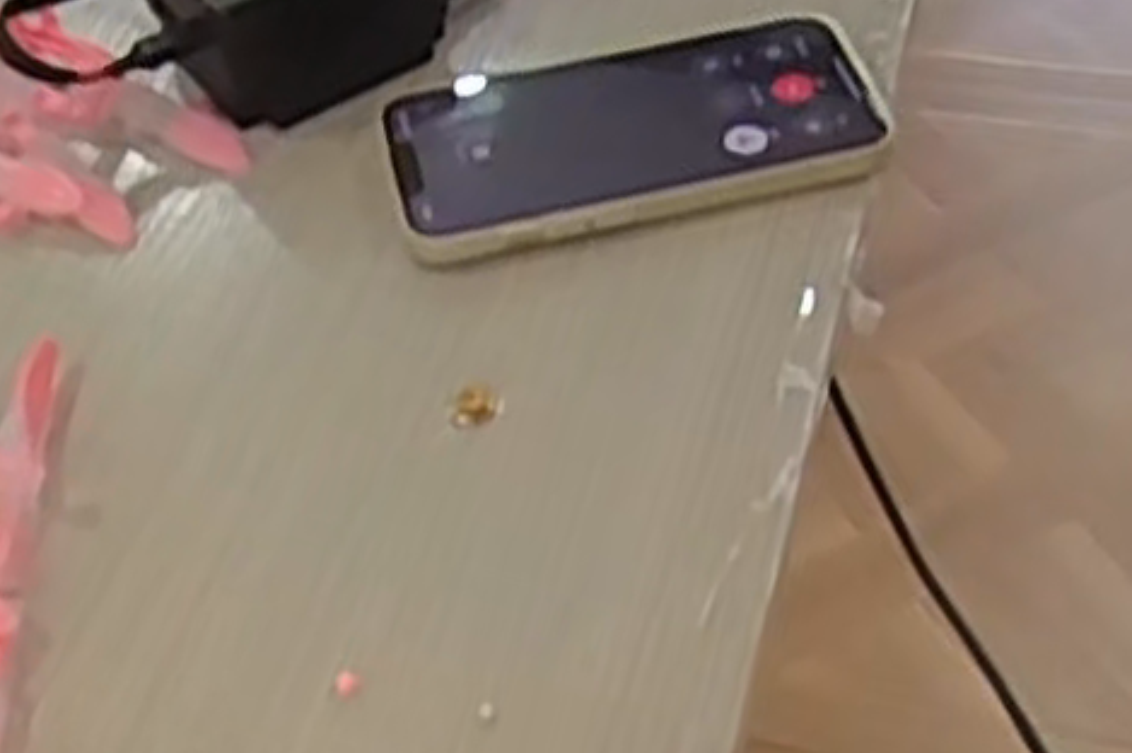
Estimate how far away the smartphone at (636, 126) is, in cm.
51.6
